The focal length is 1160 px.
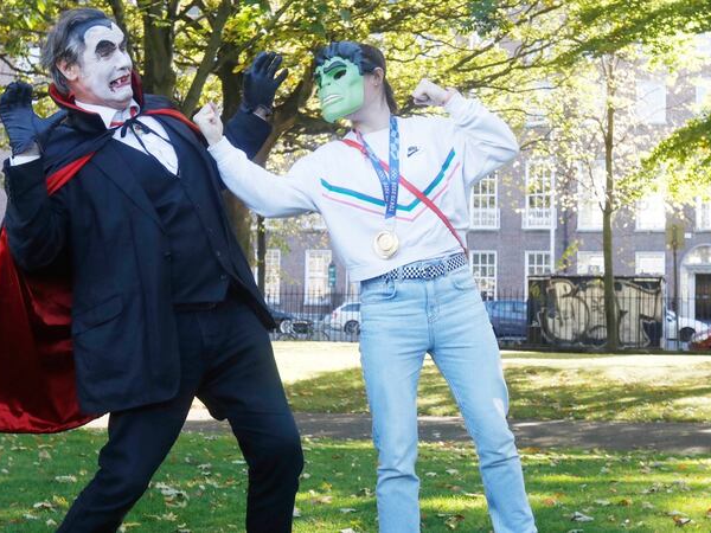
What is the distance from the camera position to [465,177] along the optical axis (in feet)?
15.3

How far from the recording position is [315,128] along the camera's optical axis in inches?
742

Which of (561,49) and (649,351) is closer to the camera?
(561,49)

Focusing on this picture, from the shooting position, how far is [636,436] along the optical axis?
1289 cm

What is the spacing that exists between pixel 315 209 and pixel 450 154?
596 millimetres

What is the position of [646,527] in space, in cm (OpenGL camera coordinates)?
(160, -144, -642)

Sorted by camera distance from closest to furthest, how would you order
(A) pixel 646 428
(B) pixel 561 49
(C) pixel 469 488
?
(C) pixel 469 488 → (A) pixel 646 428 → (B) pixel 561 49

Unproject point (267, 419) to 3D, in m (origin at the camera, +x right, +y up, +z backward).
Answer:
(-0.33, -0.57, -4.29)

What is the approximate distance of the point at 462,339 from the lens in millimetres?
4470

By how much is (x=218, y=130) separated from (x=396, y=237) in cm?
82

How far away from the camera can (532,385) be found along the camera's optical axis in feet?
58.0

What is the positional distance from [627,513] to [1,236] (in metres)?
4.21

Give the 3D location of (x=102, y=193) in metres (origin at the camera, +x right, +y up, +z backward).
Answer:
(-0.91, 0.26, -4.17)

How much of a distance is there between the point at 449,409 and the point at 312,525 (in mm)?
9653

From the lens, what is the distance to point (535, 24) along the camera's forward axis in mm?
20083

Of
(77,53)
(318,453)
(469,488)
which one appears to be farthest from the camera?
(318,453)

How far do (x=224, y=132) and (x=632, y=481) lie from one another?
4823mm

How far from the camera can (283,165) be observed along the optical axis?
35.9 metres

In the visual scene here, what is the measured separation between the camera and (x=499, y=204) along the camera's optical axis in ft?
163

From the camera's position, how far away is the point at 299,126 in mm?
18876

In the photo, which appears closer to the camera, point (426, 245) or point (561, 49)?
point (426, 245)

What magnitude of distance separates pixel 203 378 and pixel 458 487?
3.96m

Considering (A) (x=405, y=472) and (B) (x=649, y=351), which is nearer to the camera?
(A) (x=405, y=472)
